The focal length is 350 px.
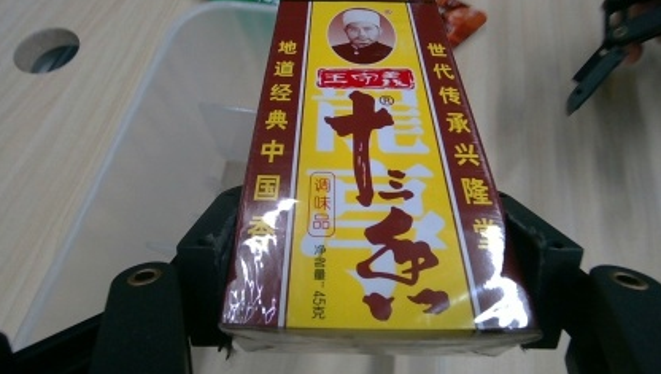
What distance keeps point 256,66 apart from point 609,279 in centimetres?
19.2

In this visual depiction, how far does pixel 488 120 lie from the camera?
0.259 metres

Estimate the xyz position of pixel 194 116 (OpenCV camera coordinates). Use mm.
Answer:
(-75, -39, 191)

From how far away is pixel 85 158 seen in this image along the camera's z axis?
0.239 meters

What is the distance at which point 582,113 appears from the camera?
263 millimetres

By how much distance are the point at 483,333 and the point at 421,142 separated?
42mm

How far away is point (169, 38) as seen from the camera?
0.165 meters

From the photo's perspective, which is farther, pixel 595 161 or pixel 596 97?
pixel 596 97

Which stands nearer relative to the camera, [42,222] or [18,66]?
[42,222]

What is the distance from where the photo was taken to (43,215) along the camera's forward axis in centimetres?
22.1

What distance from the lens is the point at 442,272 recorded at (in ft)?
0.212

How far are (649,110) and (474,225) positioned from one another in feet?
0.987

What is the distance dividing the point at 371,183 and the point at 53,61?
0.344m

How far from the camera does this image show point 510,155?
246 millimetres

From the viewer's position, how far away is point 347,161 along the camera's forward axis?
7.8 centimetres

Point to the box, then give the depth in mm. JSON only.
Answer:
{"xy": [367, 179], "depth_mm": 76}

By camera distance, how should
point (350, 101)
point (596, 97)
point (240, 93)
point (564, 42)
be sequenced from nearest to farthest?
point (350, 101) < point (240, 93) < point (596, 97) < point (564, 42)

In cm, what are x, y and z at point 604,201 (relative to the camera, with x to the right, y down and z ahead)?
(18.7, 1.0, 23.3)
